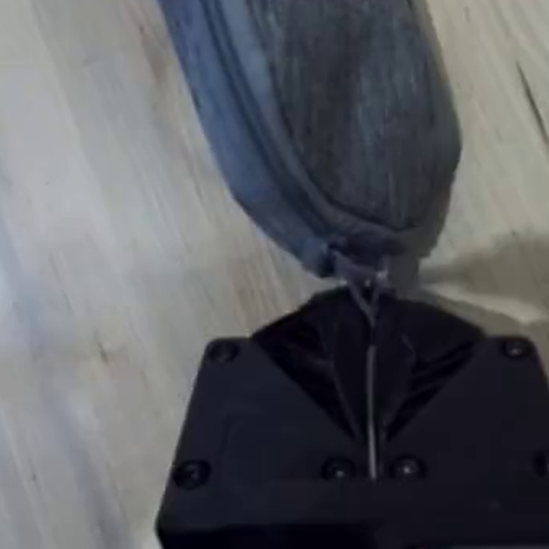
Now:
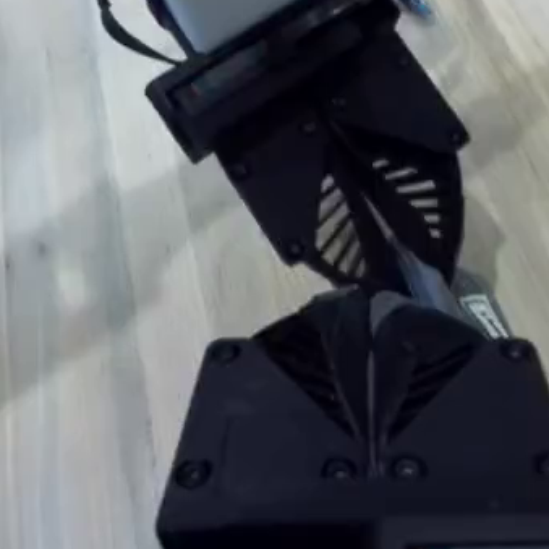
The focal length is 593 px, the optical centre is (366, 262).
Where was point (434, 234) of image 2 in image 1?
moved
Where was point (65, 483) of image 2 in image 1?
out of view
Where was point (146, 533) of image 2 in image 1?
out of view
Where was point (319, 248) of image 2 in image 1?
moved
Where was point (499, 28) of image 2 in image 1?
out of view
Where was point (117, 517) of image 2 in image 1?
out of view
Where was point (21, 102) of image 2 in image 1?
out of view
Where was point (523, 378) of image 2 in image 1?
on the gripper
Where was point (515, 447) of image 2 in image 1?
on the gripper
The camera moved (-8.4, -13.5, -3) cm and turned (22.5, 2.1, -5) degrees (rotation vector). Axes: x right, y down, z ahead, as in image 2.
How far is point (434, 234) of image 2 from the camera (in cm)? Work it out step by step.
Same point in image 1: it moved, so can't triangulate
Depth ≈ 24.1 cm
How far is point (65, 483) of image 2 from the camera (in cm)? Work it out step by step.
Same point in image 1: out of view, so can't triangulate
Depth ≈ 34.0 cm
